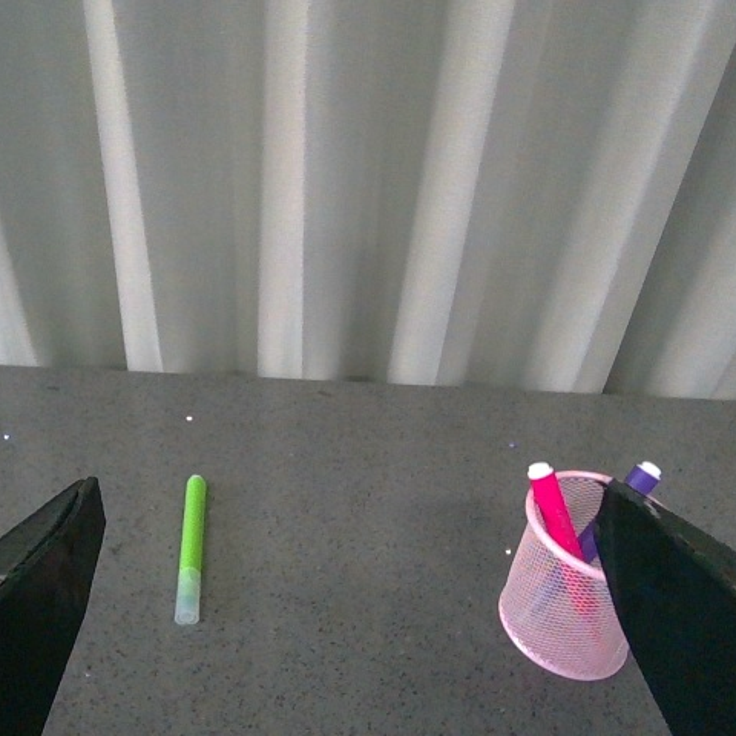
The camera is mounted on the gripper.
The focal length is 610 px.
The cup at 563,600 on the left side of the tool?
no
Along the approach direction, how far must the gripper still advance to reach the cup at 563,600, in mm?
166 millimeters
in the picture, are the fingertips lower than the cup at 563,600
no
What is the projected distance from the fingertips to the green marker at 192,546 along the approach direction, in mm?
248 millimeters
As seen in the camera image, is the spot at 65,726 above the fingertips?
no
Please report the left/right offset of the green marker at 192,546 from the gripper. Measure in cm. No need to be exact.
8 centimeters to the left
